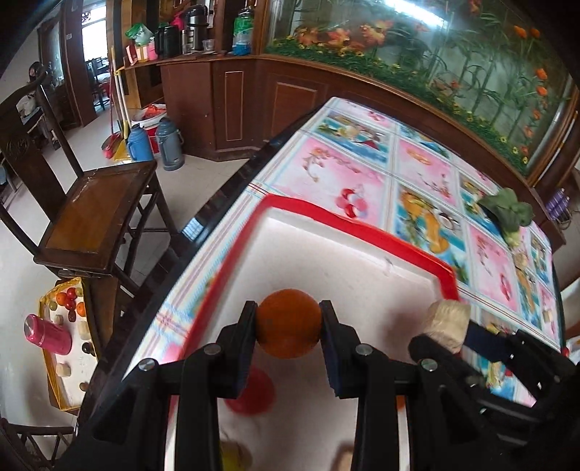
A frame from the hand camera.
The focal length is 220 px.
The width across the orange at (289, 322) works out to 3.2 centimeters.
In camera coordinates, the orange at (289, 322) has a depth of 9.7 centimeters.
